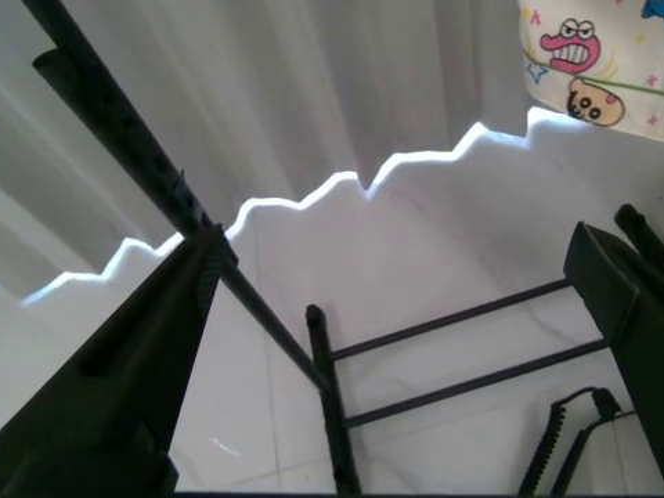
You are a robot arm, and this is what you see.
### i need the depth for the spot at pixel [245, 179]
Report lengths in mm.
~1165 millimetres

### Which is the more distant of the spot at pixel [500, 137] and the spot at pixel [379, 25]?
the spot at pixel [500, 137]

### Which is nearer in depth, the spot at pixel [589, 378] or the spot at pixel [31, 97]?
the spot at pixel [589, 378]

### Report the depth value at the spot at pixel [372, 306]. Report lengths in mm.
~960 millimetres

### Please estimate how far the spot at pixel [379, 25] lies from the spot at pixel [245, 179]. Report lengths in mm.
~489 millimetres

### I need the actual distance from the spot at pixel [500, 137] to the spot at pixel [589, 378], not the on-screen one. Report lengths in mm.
~641 millimetres

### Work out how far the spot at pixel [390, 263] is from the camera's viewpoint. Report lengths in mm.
~1012 millimetres

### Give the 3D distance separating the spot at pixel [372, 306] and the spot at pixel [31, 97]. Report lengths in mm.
~790 millimetres

